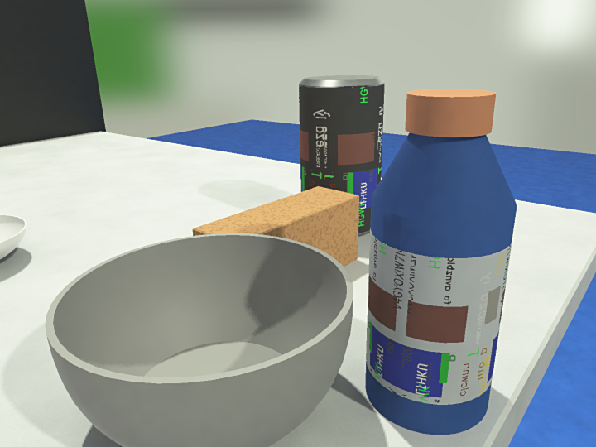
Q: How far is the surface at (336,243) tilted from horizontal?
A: 90°.
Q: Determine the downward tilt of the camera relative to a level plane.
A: 20°.
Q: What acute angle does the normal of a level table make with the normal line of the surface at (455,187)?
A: 62°.
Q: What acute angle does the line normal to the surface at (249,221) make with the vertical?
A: 0°.
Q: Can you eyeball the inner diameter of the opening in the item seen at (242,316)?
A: 4.3 inches.
